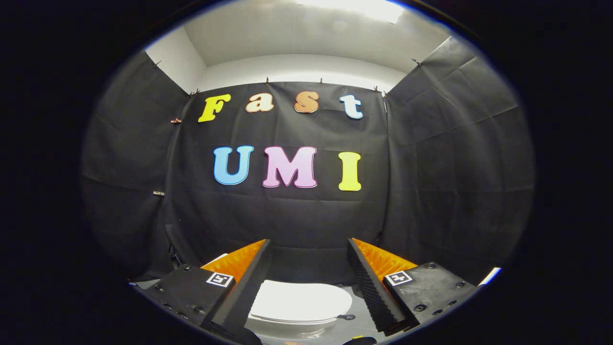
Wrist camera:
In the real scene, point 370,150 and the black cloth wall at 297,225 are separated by 32.4 inches, point to point.
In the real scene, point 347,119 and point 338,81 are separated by 24.7 inches, point to point.
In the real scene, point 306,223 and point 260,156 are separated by 23.3 inches, point to point.
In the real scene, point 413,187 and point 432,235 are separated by 16.2 inches, point to point.
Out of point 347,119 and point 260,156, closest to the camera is point 260,156.
